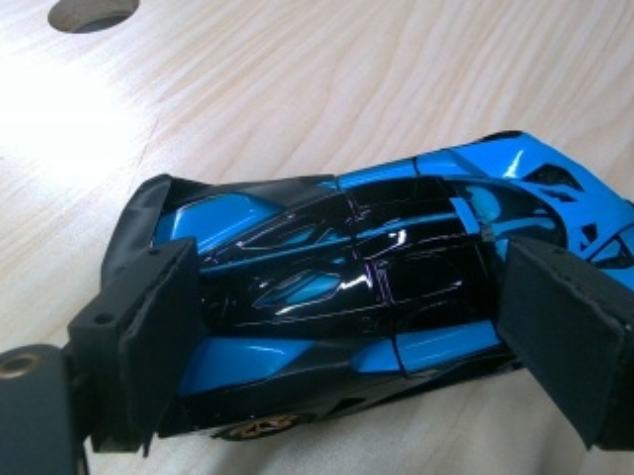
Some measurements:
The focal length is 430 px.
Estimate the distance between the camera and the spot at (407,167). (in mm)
128 mm
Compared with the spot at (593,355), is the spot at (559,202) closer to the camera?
no
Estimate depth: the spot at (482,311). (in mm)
96 mm
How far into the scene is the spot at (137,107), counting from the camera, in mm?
187 mm
